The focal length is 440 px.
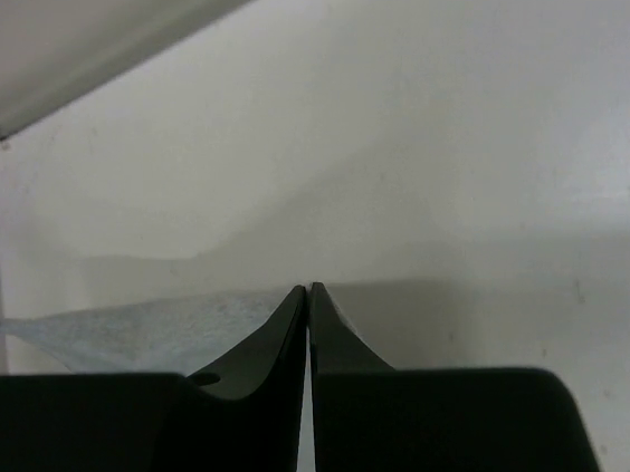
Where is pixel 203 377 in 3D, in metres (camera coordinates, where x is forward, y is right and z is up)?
(0.078, -0.020, -0.025)

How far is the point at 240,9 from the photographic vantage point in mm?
363

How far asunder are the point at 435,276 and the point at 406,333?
43 millimetres

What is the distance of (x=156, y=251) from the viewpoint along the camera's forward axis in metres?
0.438

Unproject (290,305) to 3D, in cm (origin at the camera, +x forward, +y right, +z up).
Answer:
(13.1, -0.7, -2.1)

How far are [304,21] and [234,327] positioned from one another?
0.251 meters

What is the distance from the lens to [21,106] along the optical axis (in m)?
0.601

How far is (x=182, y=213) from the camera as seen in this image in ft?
1.355

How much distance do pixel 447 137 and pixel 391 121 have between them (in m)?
0.040

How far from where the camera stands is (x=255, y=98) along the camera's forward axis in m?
0.356

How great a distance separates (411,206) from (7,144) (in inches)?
24.68

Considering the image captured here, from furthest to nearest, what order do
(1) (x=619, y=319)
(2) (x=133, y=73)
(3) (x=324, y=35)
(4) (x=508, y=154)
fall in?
(2) (x=133, y=73) → (3) (x=324, y=35) → (4) (x=508, y=154) → (1) (x=619, y=319)

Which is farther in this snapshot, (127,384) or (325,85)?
(325,85)

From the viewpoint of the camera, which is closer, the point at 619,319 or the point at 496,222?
the point at 619,319

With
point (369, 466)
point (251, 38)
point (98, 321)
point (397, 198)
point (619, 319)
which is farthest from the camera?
point (98, 321)

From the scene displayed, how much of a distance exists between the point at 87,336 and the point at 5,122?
36.3cm

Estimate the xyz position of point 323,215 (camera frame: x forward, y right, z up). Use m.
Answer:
(0.322, 0.006, 0.015)

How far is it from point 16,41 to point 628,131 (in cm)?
53.6

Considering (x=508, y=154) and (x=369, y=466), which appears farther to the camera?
(x=508, y=154)

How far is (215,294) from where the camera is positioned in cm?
39.1

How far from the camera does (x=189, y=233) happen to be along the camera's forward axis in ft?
1.341

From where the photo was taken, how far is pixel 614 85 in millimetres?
217

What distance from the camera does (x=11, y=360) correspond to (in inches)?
25.58
